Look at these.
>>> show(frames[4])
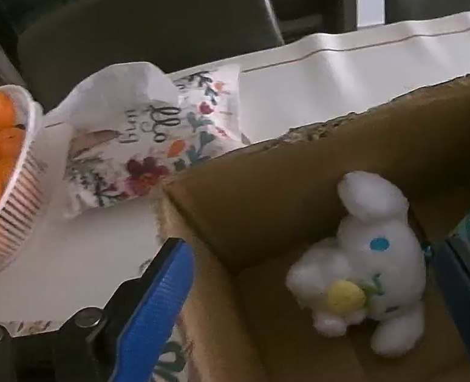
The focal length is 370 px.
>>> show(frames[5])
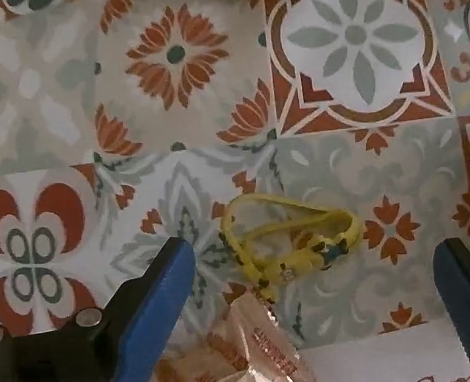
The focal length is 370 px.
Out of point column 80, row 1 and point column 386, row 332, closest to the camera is point column 386, row 332.
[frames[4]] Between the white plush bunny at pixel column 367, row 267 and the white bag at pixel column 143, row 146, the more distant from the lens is the white bag.
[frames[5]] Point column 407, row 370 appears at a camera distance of 16 cm.
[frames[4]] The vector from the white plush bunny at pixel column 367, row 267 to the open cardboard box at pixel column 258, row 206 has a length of 8 cm.
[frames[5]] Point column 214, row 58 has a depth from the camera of 18 cm.
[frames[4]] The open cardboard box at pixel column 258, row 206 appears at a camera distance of 23 cm.
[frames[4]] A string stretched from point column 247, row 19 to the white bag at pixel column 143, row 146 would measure 22 cm.
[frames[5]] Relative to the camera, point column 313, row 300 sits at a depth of 17 cm.
